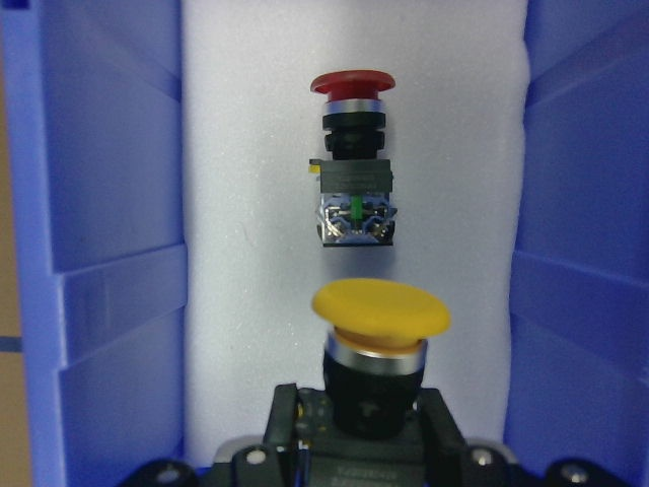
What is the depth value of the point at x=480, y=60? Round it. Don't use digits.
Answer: twenty-three centimetres
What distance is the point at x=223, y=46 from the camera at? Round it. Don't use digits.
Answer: twenty-three centimetres
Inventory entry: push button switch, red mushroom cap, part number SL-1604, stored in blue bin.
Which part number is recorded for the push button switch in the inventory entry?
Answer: SL-1604
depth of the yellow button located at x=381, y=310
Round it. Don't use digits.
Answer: thirteen centimetres
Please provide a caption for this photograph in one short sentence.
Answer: A gripper holds a yellow push button above a blue bin in which a red push button lies.
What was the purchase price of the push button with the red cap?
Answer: The photograph does not indicate its price.
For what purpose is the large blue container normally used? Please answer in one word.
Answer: Storage
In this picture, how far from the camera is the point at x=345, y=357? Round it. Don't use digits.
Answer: thirteen centimetres
